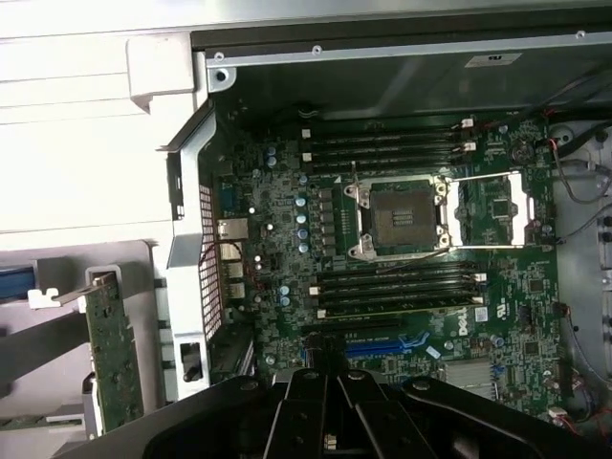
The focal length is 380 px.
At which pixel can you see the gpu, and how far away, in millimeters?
(114, 360), 302 millimeters

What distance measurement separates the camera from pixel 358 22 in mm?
189

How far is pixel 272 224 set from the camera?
34.1cm

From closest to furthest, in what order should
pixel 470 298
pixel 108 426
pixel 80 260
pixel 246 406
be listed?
pixel 246 406, pixel 108 426, pixel 470 298, pixel 80 260

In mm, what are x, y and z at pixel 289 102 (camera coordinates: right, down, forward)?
(-12, -101, 290)

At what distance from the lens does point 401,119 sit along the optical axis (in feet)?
1.117

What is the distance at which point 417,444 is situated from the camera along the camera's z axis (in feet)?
0.239

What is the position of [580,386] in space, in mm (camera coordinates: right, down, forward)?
(260, 144, 350)

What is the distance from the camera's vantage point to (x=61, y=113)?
0.355 m

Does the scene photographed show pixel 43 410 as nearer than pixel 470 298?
No

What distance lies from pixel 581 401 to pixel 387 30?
37.9cm

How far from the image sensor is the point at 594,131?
36.1 centimetres

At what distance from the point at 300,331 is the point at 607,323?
0.997 ft

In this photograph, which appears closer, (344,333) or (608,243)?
(344,333)

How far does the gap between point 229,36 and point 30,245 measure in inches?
11.97

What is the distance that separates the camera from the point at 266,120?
32.4 centimetres

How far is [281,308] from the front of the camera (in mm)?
343

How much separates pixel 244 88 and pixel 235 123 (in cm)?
4.7
